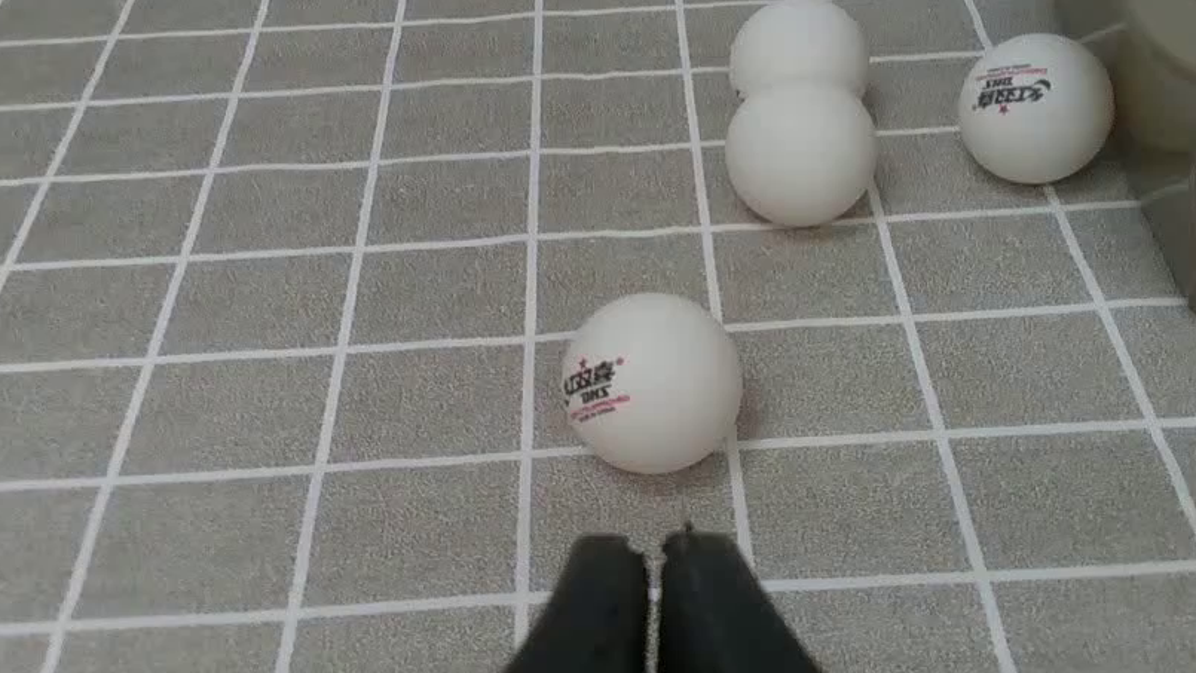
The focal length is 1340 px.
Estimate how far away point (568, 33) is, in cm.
43.2
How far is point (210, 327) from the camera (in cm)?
33.5
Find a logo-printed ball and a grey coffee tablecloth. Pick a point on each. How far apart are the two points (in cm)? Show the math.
Logo-printed ball: pixel (652, 381), depth ≈ 28.1 cm
Grey coffee tablecloth: pixel (112, 311), depth ≈ 34.0 cm
Gap in the image plane ≈ 13.6 cm
Depth gap = 34.0 - 28.1 = 5.9 cm
Straight-line distance = √(gap in the image plane² + depth gap²) = √(13.6² + 5.9²) = 14.8 cm
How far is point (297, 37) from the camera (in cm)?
43.3
